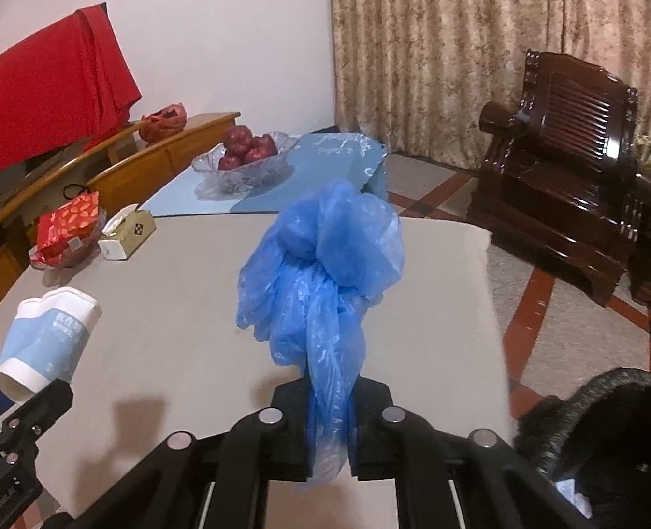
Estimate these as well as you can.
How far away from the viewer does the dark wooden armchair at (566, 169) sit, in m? Around 1.133 meters.
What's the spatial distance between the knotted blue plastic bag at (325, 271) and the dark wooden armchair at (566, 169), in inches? About 67.5 inches apart.
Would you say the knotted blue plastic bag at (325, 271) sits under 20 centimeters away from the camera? Yes.
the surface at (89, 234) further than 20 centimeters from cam Yes.
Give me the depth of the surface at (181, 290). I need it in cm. Somewhere near 43.1 centimeters.
